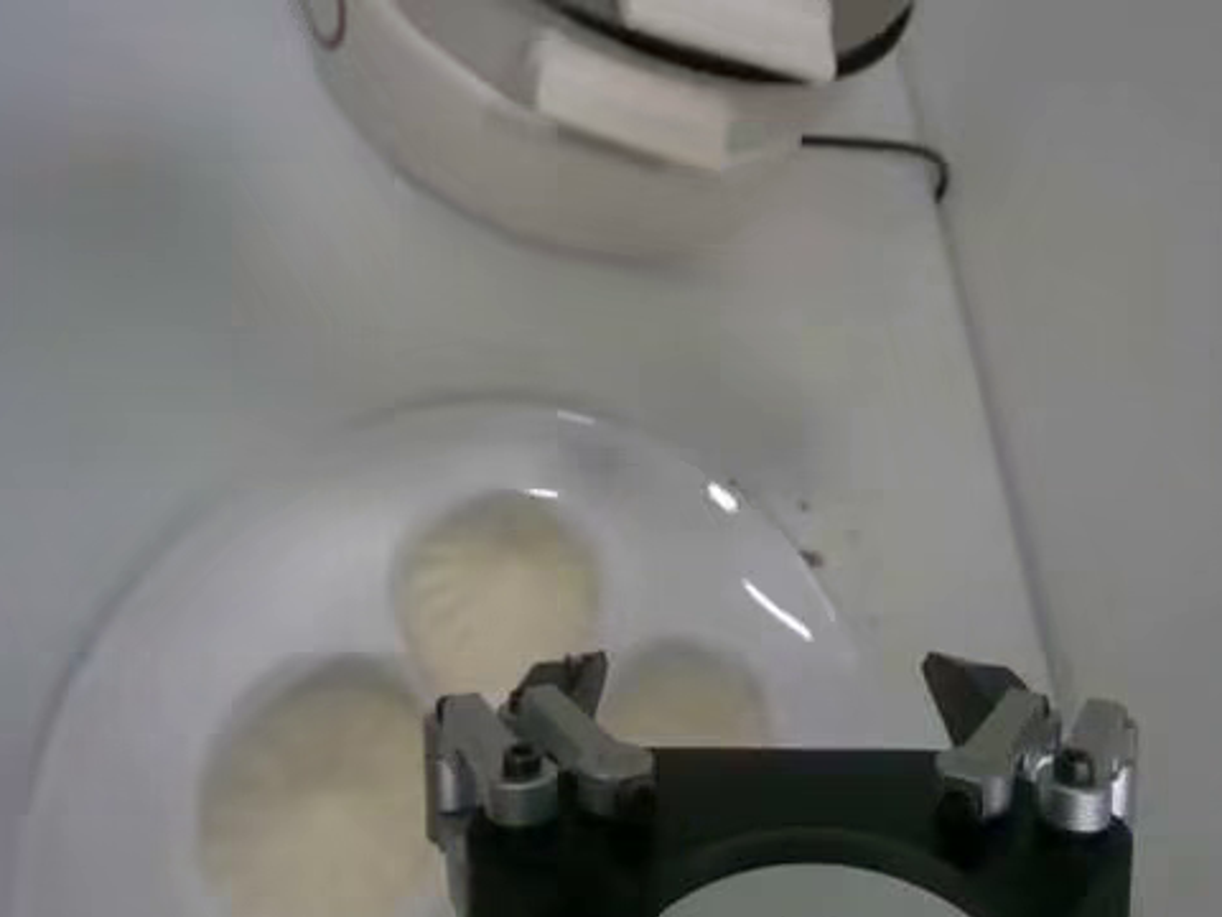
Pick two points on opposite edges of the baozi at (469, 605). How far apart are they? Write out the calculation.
Actual size ~ 8.7 cm
Opposite edges: (403, 639), (592, 544)
Size in pixels = sqrt((592 - 403)**2 + (639 - 544)**2) = 212 px
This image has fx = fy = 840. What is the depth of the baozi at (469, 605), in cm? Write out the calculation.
Depth = focal length * actual size / size in pixels = 840 * 8.7 / 212 = 34.5 cm
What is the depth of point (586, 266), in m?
0.43
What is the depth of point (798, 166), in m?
0.52
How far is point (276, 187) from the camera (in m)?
0.39
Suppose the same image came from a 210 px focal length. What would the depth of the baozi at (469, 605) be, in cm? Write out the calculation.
Depth = focal length * actual size / size in pixels = 210 * 8.7 / 212 = 8.6 cm
